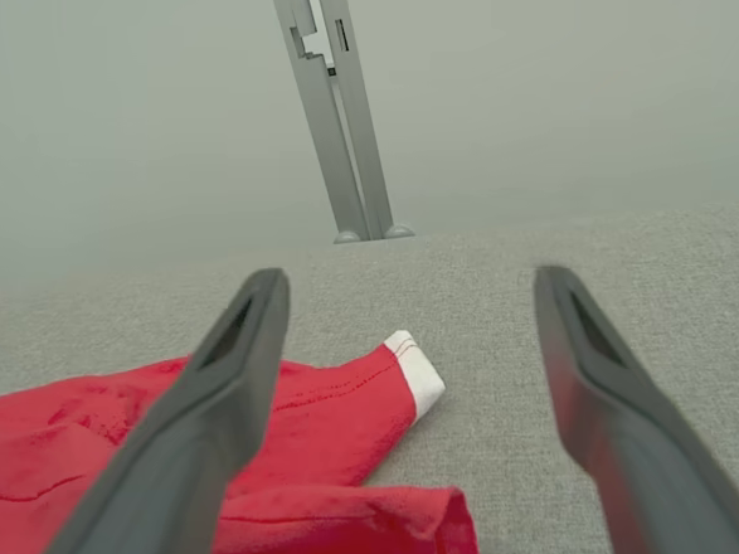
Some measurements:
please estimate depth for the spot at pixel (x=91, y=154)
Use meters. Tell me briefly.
The distance from the camera to the spot at pixel (x=91, y=154) is 0.832 meters.
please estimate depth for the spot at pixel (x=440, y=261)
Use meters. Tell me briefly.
The distance from the camera to the spot at pixel (x=440, y=261) is 0.433 meters.
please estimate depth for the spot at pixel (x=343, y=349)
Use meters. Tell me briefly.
The distance from the camera to the spot at pixel (x=343, y=349) is 0.356 meters.
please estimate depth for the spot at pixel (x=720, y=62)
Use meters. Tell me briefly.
The distance from the camera to the spot at pixel (x=720, y=62) is 0.626 meters.
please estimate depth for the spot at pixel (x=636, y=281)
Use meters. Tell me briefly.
The distance from the camera to the spot at pixel (x=636, y=281) is 0.360 meters.
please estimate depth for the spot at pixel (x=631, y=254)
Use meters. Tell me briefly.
The distance from the camera to the spot at pixel (x=631, y=254) is 0.390 meters.
